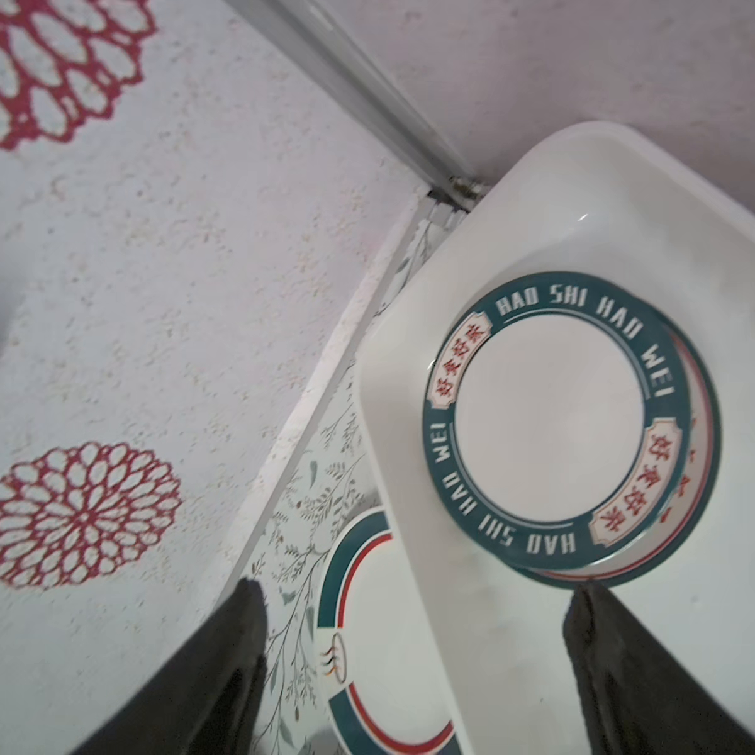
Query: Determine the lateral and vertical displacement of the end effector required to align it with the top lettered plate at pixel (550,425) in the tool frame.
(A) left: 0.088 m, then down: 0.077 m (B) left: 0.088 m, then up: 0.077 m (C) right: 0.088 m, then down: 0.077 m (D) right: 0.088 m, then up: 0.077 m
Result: C
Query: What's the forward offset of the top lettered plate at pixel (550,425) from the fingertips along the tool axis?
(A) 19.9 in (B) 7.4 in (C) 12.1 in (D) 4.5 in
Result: B
